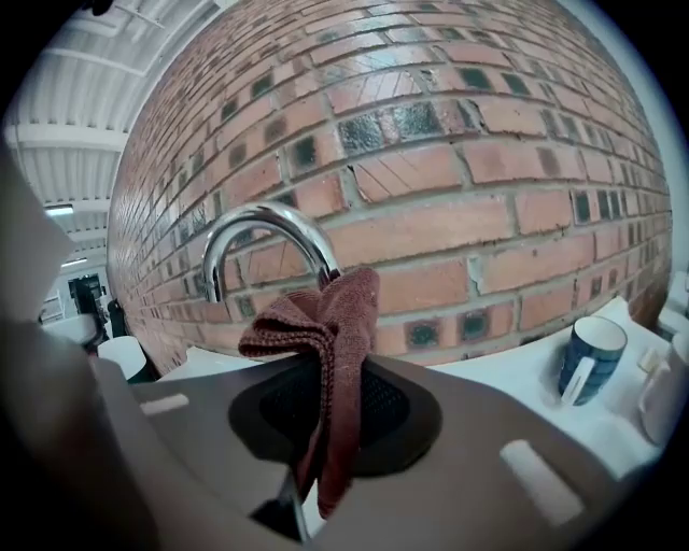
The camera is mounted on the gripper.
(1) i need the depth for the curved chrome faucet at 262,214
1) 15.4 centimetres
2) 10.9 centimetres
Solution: 2) 10.9 centimetres
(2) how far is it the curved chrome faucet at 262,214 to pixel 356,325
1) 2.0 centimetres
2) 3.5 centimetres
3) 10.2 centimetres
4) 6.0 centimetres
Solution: 3) 10.2 centimetres
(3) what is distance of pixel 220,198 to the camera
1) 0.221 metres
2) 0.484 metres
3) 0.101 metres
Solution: 1) 0.221 metres
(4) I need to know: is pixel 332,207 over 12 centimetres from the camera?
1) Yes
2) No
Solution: 1) Yes
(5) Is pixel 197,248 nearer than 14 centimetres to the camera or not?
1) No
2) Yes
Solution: 1) No
